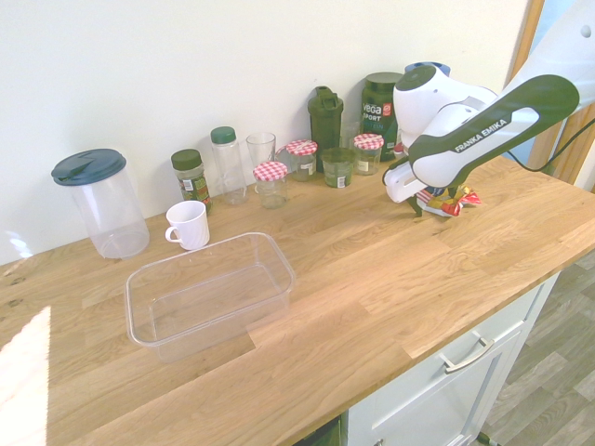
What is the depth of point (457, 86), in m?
0.57
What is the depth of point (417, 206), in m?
0.81
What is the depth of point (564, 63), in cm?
37.6
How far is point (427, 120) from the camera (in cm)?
61.6
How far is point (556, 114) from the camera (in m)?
0.40
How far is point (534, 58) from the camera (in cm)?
40.4
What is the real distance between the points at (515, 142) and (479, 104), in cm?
13.5
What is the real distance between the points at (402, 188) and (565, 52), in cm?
39.0
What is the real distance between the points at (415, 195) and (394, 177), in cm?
9.1
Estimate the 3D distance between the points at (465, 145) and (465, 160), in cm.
2.7
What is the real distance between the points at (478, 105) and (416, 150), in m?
0.11
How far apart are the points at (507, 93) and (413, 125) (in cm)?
20.9
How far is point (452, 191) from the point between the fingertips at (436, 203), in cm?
4.3
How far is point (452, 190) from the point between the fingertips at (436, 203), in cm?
4.5
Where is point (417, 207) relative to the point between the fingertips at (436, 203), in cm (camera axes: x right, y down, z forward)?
-5.4, 1.0, -3.4
